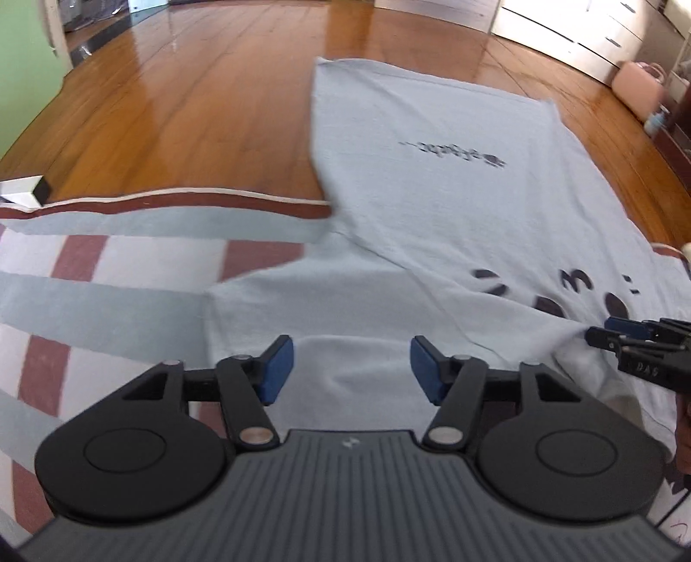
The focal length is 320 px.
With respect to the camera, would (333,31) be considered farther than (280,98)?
Yes

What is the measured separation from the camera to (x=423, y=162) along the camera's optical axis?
1.240 feet

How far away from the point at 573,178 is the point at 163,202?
1.983 ft

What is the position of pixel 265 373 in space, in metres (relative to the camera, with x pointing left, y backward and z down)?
(0.028, -0.100, 0.031)

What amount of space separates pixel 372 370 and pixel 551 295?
0.215m

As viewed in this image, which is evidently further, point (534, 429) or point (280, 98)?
point (280, 98)

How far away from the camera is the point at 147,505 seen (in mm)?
37

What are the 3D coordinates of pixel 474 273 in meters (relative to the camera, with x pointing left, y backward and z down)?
(-0.119, -0.298, -0.006)

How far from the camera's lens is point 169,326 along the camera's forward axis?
0.242m

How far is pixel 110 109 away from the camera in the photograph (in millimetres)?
403

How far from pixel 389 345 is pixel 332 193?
0.565 feet

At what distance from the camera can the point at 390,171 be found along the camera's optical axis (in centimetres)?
36.0

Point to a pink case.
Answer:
(638, 87)

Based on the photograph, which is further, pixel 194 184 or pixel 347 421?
pixel 194 184

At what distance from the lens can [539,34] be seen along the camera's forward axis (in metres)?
0.822

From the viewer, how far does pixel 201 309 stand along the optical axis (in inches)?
9.97

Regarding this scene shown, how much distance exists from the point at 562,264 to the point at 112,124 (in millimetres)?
692

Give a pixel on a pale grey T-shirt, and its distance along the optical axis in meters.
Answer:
(454, 182), 0.366 meters

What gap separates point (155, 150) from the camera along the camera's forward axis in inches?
13.76
